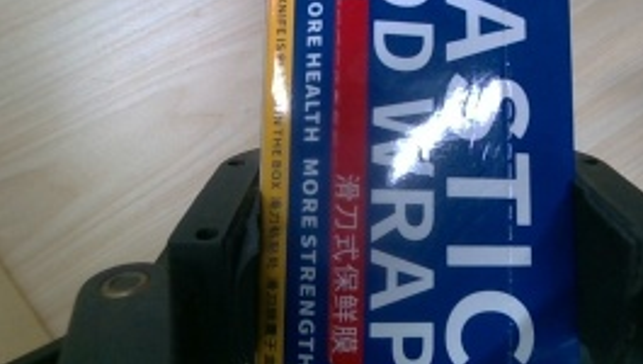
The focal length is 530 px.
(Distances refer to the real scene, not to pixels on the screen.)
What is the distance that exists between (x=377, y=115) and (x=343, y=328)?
0.035 metres

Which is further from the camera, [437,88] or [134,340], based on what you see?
[437,88]

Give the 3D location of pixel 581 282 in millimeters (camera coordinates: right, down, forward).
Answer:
(43, 16, 84)

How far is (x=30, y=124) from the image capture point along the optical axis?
0.857 feet

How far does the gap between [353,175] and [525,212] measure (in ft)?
0.097

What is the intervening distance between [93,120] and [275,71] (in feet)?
0.676

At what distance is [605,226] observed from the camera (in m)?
0.077

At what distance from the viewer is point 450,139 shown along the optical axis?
0.088 m

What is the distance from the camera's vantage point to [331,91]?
0.290ft

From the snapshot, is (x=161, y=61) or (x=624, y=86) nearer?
(x=161, y=61)

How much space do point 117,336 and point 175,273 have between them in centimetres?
1.3

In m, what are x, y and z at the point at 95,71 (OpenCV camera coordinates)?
(-0.110, -0.055, 0.263)

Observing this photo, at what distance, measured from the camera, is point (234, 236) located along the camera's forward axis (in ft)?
0.247

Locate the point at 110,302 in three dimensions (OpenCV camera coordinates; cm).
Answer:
(-2.6, 1.5, 6.7)

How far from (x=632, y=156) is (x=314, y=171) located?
0.318m

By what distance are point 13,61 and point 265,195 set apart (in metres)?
0.224

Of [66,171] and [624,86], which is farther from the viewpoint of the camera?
[624,86]

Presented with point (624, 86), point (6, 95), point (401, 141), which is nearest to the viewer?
point (401, 141)

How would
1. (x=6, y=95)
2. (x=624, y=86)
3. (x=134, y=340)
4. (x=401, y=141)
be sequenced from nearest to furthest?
1. (x=134, y=340)
2. (x=401, y=141)
3. (x=6, y=95)
4. (x=624, y=86)

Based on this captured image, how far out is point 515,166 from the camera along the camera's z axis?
8.8 cm

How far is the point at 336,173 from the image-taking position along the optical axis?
8.7 cm

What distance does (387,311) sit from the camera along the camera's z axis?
0.084m

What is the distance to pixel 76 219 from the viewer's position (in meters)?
0.273
